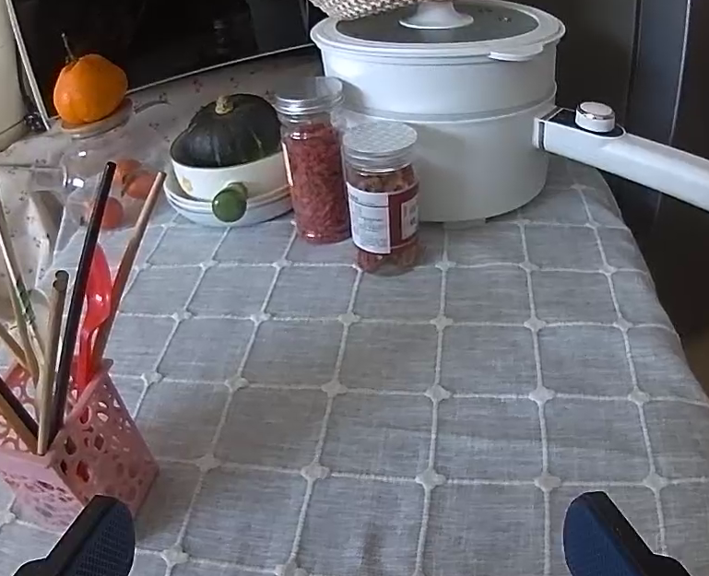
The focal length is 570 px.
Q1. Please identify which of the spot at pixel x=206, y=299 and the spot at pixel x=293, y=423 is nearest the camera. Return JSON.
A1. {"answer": "spot at pixel x=293, y=423"}

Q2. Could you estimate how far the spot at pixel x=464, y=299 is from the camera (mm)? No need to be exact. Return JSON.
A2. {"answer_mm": 454}

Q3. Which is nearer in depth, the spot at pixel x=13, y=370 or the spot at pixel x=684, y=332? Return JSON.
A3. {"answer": "spot at pixel x=13, y=370"}

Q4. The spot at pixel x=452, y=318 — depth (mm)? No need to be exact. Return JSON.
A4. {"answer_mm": 439}

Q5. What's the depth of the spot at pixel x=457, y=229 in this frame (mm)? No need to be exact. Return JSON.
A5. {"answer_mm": 526}

